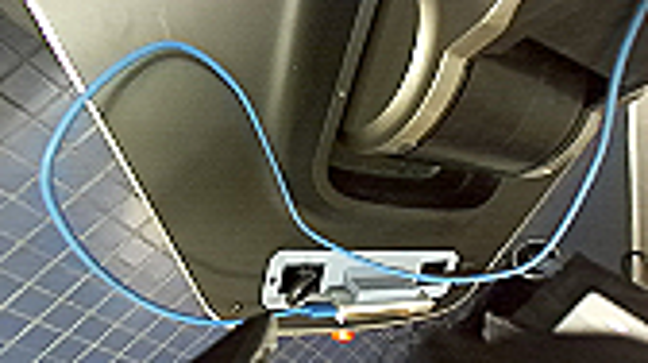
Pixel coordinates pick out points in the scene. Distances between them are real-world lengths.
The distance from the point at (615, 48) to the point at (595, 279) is 98.9 cm.
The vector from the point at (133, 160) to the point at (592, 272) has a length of 114.2 cm.
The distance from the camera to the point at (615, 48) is 18.4 cm.
